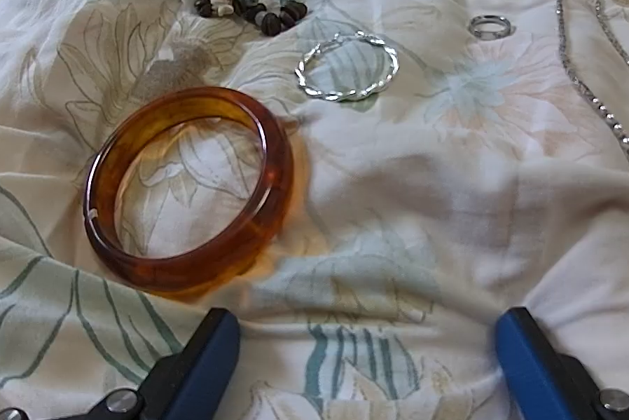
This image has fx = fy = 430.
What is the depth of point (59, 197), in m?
0.121
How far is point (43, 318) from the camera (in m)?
0.089
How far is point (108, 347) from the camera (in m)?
0.092
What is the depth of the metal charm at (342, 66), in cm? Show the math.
Real span ≈ 4.1 cm
Opposite edges: (295, 68), (398, 64)
Span in pixels = √((398 - 295)² + (68 - 64)²) = 103 px
Distance = focal length × real span / span in pixels = 430 × 4.1 / 103 = 17.1 cm
